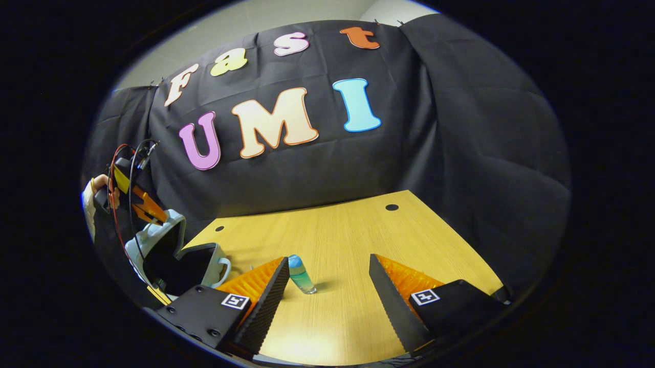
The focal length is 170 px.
I need to know which is nearer the camera, the small bottle at [301, 275] or point [204, 246]. Answer: the small bottle at [301, 275]
Who is nearer to the camera, point [350, 270] or the bench at [348, 239]? Answer: point [350, 270]
Measure the straight-line distance from the bench at [348, 239] to the small bottle at [301, 275]. Use centimeters. Answer: ~26.1 cm
Tell me the distance between the camera and point [201, 134]. Use centimeters. Answer: ~64.1 cm
Less than 200 cm from the camera: is that where point [348, 163] is? Return a boolean. Answer: true
Quick sanity check: point [304, 185] more than 47 cm out from the camera? Return a boolean. Answer: true
Estimate how far from the lens point [203, 267] is. Use centimeters. Answer: ~40.1 cm
What distance separates point [321, 159] from the camera in centimeters? Answer: ~71.8 cm
